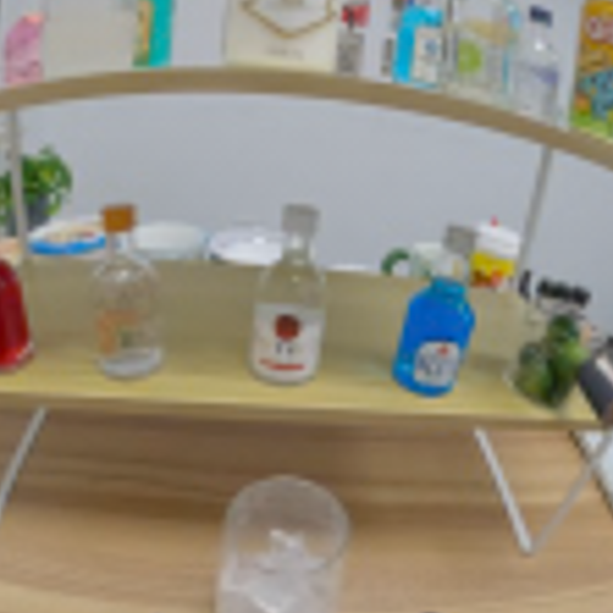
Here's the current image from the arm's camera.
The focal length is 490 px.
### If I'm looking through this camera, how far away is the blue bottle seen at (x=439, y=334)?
The blue bottle seen at (x=439, y=334) appears at a camera distance of 25.9 cm.

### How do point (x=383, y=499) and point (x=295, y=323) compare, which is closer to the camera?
The nearer to the camera, of point (x=383, y=499) and point (x=295, y=323), is point (x=295, y=323).

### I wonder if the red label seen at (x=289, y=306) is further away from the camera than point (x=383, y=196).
Nope

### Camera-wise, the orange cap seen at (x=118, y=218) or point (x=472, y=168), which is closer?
Out of the orange cap seen at (x=118, y=218) and point (x=472, y=168), closest to the camera is the orange cap seen at (x=118, y=218).

